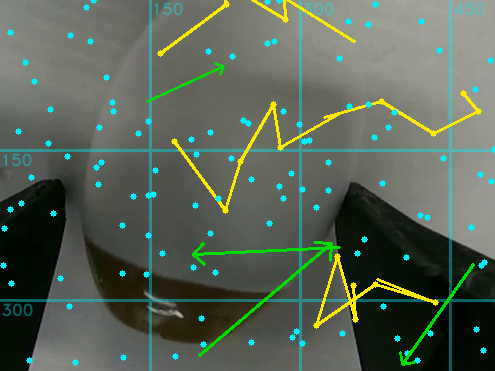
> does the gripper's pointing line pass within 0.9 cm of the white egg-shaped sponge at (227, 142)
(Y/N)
N
